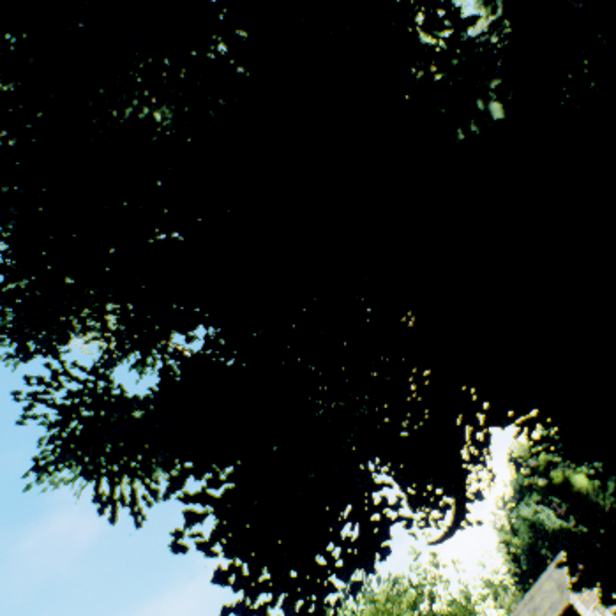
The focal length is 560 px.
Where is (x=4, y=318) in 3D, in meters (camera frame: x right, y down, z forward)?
(-10.12, 0.25, 19.95)

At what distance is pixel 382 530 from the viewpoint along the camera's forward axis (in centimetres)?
1437

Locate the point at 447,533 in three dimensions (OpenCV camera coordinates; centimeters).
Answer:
(345, 547, 1402)

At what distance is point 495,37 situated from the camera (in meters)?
17.5

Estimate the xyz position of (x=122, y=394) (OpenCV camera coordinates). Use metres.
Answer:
(-5.62, 2.56, 18.07)

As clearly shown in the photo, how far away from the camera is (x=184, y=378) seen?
52.2ft

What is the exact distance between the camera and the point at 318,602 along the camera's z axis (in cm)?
1333

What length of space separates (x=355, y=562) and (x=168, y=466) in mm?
4796

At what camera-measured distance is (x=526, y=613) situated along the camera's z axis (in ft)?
121

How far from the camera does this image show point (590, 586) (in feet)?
28.9

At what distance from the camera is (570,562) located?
10.5 metres

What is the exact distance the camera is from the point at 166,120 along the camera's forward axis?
1904 cm

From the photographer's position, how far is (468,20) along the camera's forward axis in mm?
9896
